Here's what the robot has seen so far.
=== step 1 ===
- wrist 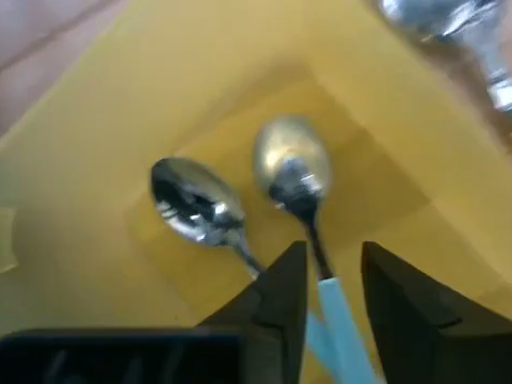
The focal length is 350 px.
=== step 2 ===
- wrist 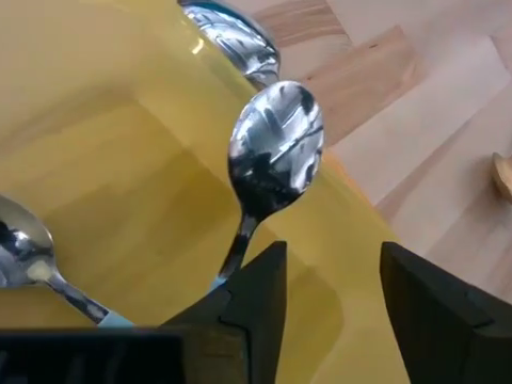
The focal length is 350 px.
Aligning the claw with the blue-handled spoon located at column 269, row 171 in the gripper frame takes 2.1 centimeters left and 2.6 centimeters up.
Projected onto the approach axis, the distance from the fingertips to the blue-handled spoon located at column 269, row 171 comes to 0.7 centimeters.
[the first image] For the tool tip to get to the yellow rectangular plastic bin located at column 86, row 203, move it 10.6 centimeters left, 0.0 centimeters up and 4.4 centimeters forward.
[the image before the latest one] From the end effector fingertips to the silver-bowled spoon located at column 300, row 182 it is 3.1 centimeters.
